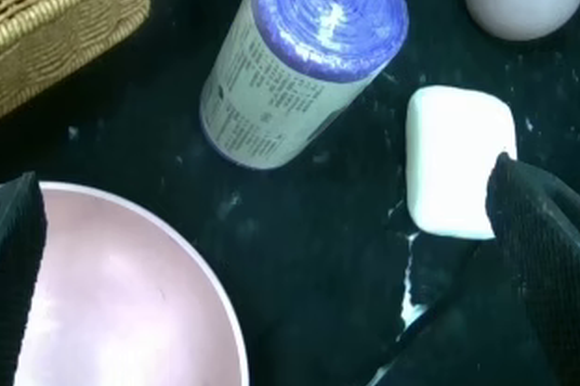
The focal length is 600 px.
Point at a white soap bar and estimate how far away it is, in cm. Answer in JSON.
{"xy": [458, 117], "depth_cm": 34.0}
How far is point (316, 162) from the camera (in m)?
0.34
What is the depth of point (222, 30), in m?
0.35
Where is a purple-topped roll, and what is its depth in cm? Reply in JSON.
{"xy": [316, 34], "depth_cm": 22.3}
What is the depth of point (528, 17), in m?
0.36
